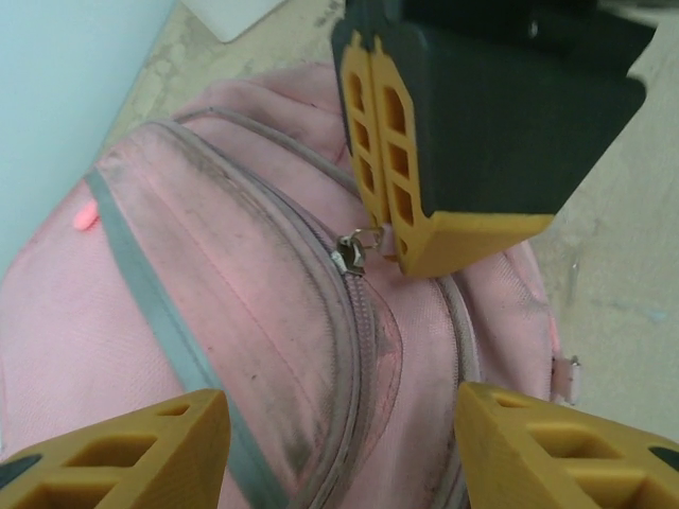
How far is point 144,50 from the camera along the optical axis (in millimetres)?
561

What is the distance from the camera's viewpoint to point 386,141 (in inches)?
4.03

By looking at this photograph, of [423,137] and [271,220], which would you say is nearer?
[423,137]

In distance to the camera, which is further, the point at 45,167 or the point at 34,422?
the point at 45,167

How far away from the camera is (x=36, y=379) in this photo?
17.5 centimetres

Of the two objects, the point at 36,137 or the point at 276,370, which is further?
the point at 36,137

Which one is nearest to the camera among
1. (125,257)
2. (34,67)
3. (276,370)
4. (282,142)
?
(276,370)

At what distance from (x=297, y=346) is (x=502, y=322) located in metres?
0.066

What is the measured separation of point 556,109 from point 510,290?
64mm

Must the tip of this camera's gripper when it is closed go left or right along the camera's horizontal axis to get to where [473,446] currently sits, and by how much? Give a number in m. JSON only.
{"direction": "right", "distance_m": 0.027}

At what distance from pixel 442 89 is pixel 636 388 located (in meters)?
0.159

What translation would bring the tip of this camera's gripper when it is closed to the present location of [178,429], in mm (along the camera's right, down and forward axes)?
(-28, -3, -22)

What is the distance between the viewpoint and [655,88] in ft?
0.660

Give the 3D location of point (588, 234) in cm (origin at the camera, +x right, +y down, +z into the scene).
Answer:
(11.9, -0.8, 19.3)

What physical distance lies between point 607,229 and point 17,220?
58.2 cm

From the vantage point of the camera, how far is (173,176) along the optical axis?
178 millimetres

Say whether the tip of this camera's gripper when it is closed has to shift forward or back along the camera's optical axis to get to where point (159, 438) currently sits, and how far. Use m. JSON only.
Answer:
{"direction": "back", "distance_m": 0.024}

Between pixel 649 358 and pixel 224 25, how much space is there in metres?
0.425

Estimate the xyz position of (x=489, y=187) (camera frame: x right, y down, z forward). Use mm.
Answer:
(34, -14, 90)

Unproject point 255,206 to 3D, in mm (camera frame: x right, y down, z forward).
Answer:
(-29, -17, 150)

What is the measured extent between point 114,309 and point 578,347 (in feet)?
0.650

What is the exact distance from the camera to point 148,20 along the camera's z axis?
22.30 inches

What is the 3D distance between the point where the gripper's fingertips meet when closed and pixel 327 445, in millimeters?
28

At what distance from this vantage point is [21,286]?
211 millimetres

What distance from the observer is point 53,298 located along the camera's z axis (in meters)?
0.191

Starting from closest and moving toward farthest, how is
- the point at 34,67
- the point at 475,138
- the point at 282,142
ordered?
the point at 475,138 < the point at 282,142 < the point at 34,67

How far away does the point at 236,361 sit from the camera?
12.8 centimetres
